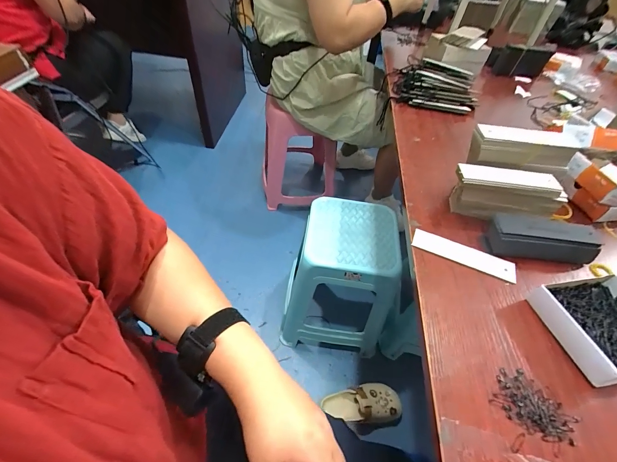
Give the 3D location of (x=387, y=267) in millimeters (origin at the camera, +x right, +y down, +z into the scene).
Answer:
(189, 87, 687)

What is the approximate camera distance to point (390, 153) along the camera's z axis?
1208 mm

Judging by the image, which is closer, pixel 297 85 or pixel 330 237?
pixel 330 237

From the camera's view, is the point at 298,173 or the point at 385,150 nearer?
the point at 385,150

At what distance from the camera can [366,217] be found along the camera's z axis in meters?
0.795

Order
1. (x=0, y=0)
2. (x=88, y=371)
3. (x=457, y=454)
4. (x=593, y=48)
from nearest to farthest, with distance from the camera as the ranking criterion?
(x=88, y=371) < (x=457, y=454) < (x=0, y=0) < (x=593, y=48)

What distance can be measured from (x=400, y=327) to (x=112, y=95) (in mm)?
1535

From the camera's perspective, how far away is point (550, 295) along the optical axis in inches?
12.16

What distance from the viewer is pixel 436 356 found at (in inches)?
10.89

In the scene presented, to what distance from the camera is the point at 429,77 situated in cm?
66.3

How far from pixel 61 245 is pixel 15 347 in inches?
2.59

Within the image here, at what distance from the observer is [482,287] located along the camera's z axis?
337 mm

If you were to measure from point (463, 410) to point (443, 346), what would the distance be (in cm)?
5.5

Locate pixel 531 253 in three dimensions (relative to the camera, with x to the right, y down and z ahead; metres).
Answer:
(0.286, 0.028, 0.366)

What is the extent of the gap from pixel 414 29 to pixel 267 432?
128.0 cm

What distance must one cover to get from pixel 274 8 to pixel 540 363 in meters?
1.003

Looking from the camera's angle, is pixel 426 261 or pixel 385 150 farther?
pixel 385 150

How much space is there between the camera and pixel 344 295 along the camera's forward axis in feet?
3.664

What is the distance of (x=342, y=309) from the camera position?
1.134 metres

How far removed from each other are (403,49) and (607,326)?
3.216 feet

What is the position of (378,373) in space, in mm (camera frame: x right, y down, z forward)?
(243, 492, 987)

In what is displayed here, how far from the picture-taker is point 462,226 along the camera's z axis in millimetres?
402

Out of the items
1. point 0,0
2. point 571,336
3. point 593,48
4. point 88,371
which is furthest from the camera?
point 593,48
